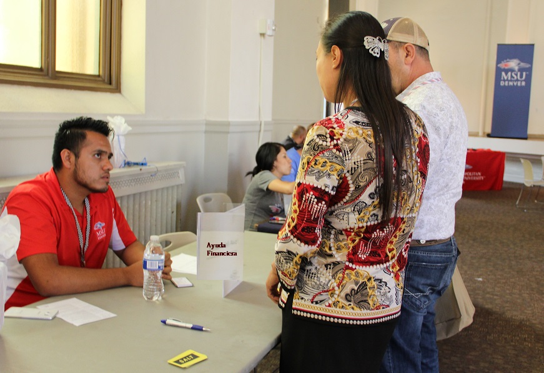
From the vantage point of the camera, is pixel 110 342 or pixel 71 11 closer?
pixel 110 342

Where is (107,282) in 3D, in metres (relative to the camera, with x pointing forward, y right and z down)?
(1.86, -0.59, 0.34)

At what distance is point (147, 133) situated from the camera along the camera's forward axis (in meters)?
3.84

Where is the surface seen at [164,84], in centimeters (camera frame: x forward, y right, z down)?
(400, -83, -79)

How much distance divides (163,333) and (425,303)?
2.97 ft

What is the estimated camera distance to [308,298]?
1.34 m

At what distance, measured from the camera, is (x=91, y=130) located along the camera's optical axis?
2225 mm

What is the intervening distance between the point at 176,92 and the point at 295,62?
138 inches

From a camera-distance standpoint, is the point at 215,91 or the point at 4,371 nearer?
the point at 4,371

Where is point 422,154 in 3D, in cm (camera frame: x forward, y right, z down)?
(140, 41, -9)

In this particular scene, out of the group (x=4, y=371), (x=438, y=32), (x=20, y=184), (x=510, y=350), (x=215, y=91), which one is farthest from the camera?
(x=438, y=32)

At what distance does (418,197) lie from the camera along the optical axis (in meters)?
1.41

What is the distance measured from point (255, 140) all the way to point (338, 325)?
3601 mm

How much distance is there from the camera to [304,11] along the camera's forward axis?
7438 mm

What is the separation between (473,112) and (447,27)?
80.6 inches

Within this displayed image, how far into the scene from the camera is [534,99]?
11.1 m

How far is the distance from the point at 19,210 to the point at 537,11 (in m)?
11.6

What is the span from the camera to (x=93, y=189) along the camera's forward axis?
212cm

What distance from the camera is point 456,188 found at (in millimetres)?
1813

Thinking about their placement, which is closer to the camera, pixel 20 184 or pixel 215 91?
pixel 20 184

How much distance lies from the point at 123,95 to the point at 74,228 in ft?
6.39

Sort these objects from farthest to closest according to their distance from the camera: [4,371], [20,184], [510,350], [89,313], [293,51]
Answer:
[293,51] → [510,350] → [20,184] → [89,313] → [4,371]

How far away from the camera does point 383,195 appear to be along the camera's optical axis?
1.30 m
